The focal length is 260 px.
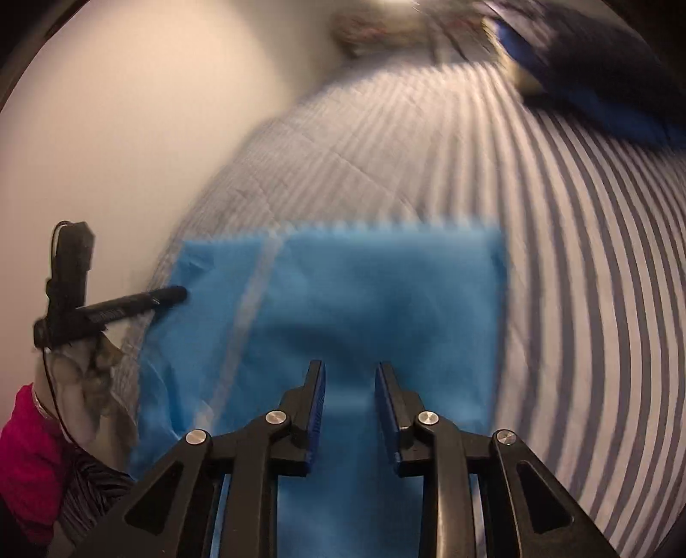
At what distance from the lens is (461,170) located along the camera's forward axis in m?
0.176

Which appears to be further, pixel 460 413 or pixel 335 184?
pixel 335 184

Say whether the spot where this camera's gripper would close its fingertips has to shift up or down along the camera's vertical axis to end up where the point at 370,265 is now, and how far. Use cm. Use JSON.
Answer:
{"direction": "up", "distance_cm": 5.4}

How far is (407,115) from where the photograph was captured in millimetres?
253

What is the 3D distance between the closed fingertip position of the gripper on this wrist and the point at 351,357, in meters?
0.012

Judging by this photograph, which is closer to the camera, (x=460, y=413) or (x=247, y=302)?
(x=460, y=413)

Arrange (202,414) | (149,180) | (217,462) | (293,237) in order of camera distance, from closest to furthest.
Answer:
(217,462)
(202,414)
(293,237)
(149,180)

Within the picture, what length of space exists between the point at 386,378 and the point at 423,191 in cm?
14.3

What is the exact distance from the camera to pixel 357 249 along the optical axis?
171 millimetres

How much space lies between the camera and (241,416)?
14.8 cm

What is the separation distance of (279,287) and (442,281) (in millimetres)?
109

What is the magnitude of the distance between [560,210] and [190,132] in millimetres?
586

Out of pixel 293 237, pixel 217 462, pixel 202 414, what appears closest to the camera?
pixel 217 462

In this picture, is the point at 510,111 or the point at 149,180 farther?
the point at 149,180

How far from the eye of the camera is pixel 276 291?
0.184 metres

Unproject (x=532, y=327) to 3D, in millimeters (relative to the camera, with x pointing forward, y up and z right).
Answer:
(106, -16, 96)

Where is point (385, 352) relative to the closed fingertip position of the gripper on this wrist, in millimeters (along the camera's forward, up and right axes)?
(4, 7, 22)

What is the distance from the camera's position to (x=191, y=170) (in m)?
0.423

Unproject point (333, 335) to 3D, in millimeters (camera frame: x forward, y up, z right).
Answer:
(149, -23, -3)

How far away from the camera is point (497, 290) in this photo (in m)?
0.123

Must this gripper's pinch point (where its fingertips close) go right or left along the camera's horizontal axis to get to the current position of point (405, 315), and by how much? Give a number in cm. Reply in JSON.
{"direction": "right", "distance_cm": 3.4}

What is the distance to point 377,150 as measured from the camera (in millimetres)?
235

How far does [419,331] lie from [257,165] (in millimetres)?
341

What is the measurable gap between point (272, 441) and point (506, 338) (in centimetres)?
11.1

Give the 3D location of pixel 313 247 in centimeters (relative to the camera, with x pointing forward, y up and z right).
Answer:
(18.9, 3.3, -1.8)

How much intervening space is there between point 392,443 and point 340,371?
0.218ft

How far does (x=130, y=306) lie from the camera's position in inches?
8.05
